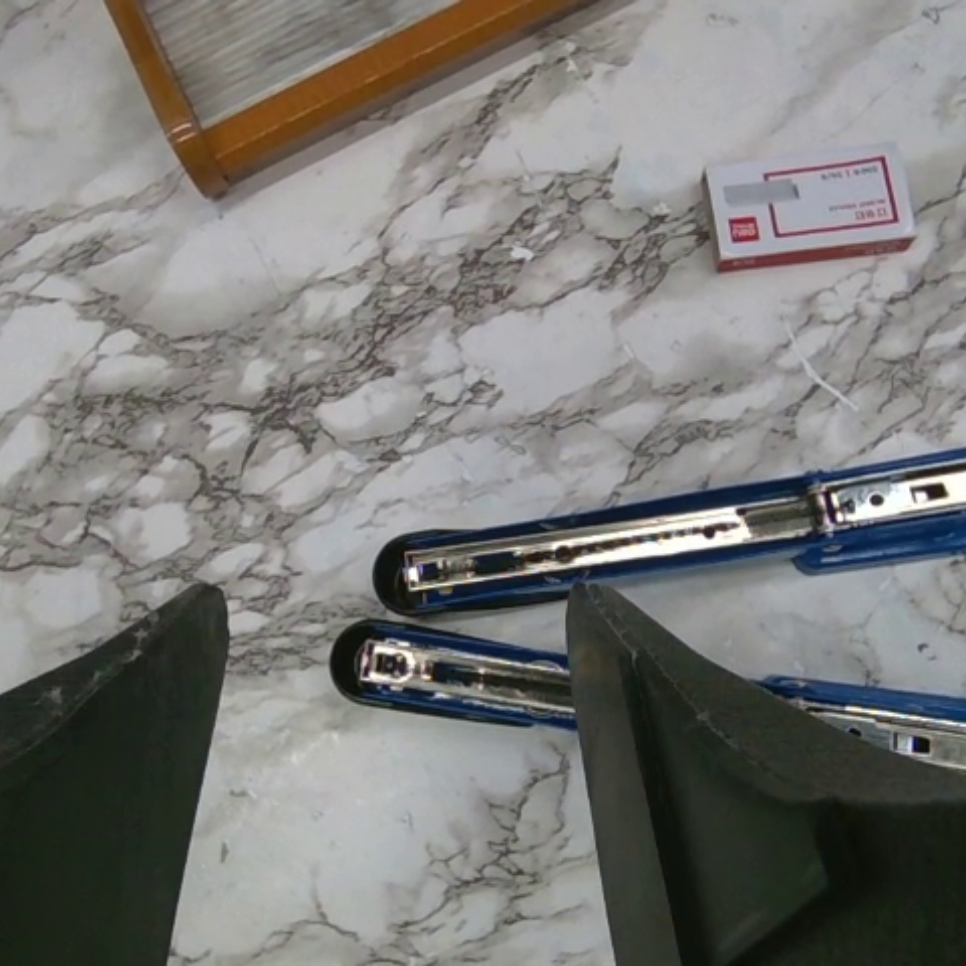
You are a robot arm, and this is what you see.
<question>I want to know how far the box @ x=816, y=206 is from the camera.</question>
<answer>about 31.1 centimeters</answer>
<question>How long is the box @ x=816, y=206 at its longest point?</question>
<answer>about 6.8 centimeters</answer>
